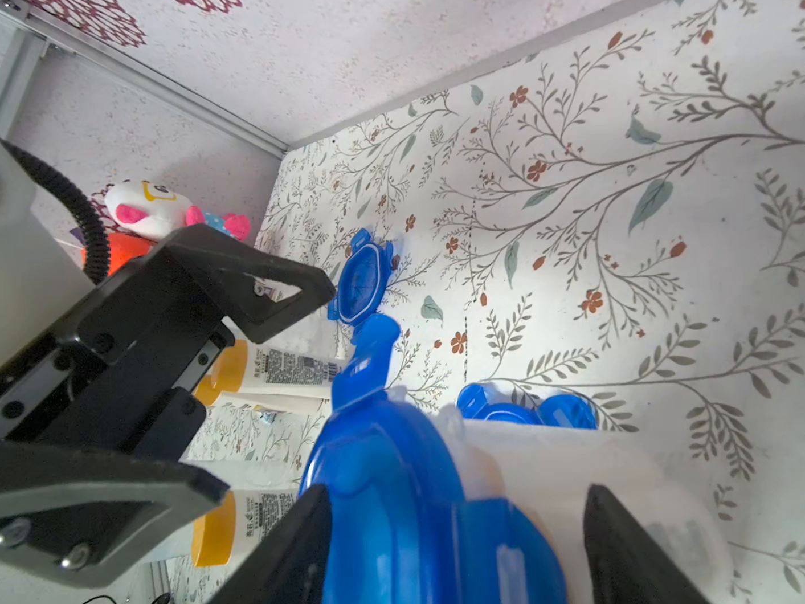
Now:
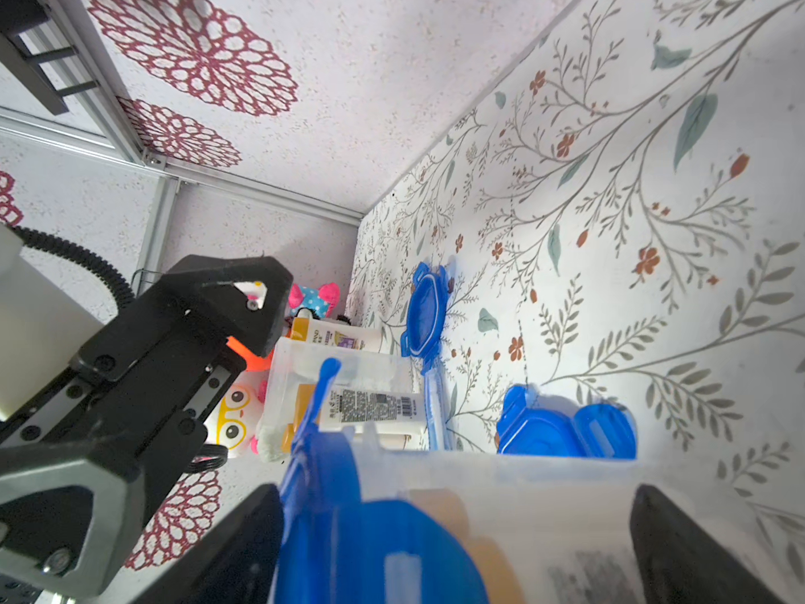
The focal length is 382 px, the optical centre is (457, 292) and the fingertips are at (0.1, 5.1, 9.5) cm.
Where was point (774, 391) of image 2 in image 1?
[668, 427]
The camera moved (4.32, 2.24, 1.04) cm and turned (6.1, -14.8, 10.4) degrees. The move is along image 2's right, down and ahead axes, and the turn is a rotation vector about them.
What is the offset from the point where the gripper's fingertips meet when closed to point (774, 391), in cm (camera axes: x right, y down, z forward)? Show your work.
Match in image 1: (668, 427)
Lens distortion: small
With the camera's turn undone = (668, 427) rotated by (-6.1, 14.8, -10.4) degrees = (871, 449)
Parallax in x = 871 - 774 = 97 px
Pixels from centre = 871 - 457 = 414 px
Depth = (focal length * move right - pixels from centre * move ahead) / parallax = (382 * 4.32 - 414 * 1.04) / 97 = (1650.24 - 430.56) / 97 = 1219.68 / 97 = 12.6 cm
Right of the camera: about 10.5 cm
Down from the camera: about 3.1 cm
From the fingertips = (right, down, depth) - fingertips = (10.5, 3.1, 12.6) - (0.1, 5.1, 9.5) = (10.4, -2.0, 3.1) cm
Between the fingers? no
